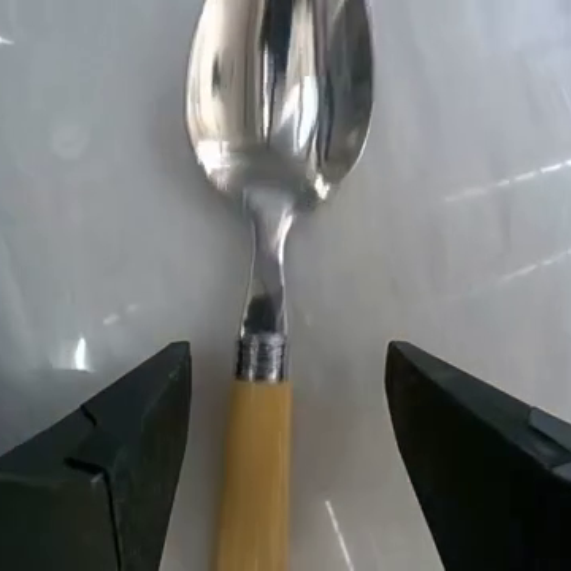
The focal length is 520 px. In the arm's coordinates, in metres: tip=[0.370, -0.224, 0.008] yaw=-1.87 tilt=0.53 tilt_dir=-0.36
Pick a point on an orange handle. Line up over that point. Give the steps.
Orange handle: at (256, 476)
Where the gripper would land: (298, 370)
Gap right in the image ≈ -0.010 m
Gap up in the image ≈ -0.022 m
Image right, in the arm's axes = (cos(yaw), sin(yaw)) = (cos(-1.87), sin(-1.87)) = (-0.295, -0.956)
Image up, in the arm's axes = (-sin(yaw), cos(yaw)) = (0.956, -0.295)
Move = gap right * image right + gap up * image up = -0.010 * (-0.295, -0.956) + (-0.022) * (0.956, -0.295) = (-0.018, 0.016) m
Goal = tip + move = (0.370, -0.224) + (-0.018, 0.016) = (0.352, -0.208) m
Length of the move = sqrt((-0.018)^2 + 0.016^2) = 0.024 m
Already lined up (within 0.02 m)? 0.024 >= 0.02, so no
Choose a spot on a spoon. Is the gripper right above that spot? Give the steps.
Spoon: at (264, 238)
Where the gripper would land: (298, 370)
Gap right in the image ≈ -0.008 m
Gap up in the image ≈ 0.030 m
Image right, in the arm's axes = (cos(yaw), sin(yaw)) = (cos(-1.87), sin(-1.87)) = (-0.295, -0.956)
Image up, in the arm's axes = (-sin(yaw), cos(yaw)) = (0.956, -0.295)
Move = gap right * image right + gap up * image up = -0.008 * (-0.295, -0.956) + 0.030 * (0.956, -0.295) = (0.031, -0.001) m
Goal = tip + move = (0.370, -0.224) + (0.031, -0.001) = (0.401, -0.225) m
Length of the move = sqrt(0.031^2 + (-0.001)^2) = 0.031 m
Lined up (within 0.02 m)? 0.031 >= 0.02, so no
